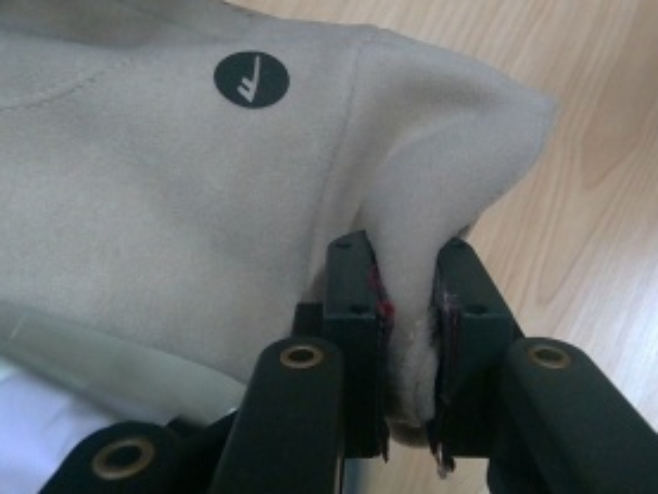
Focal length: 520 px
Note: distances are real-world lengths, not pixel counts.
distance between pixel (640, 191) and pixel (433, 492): 15.4 cm.
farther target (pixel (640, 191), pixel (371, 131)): Pixel (640, 191).
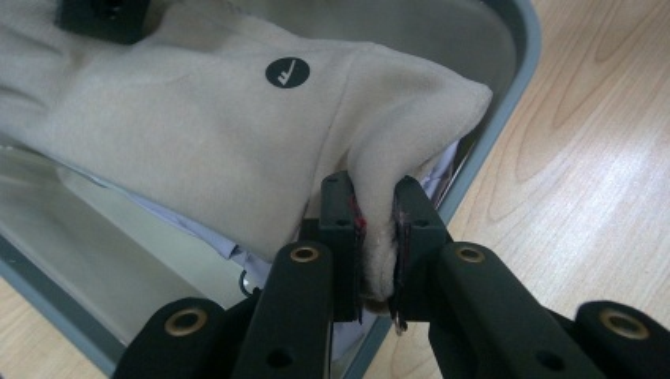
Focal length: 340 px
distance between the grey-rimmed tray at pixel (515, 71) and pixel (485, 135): 3.9 cm.
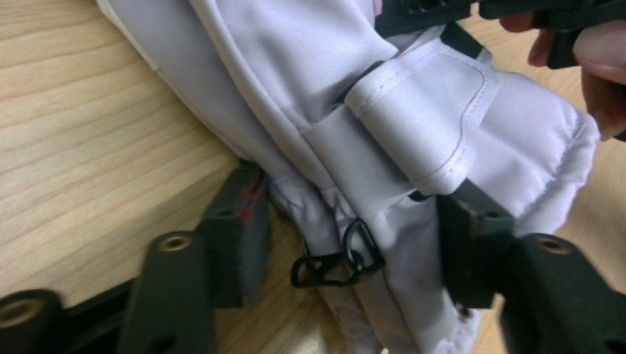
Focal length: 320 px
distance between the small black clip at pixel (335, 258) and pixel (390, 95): 4.5 cm.
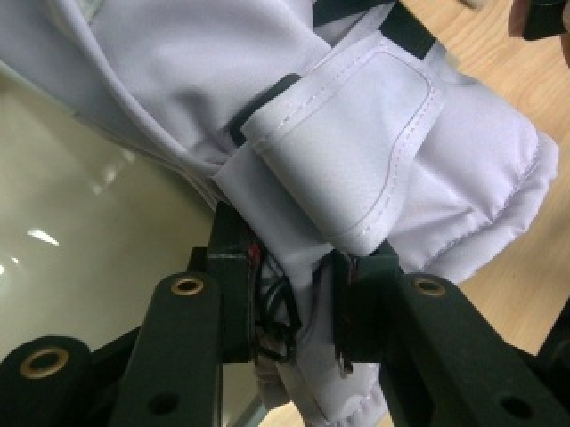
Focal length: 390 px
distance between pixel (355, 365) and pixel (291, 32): 7.7 cm.
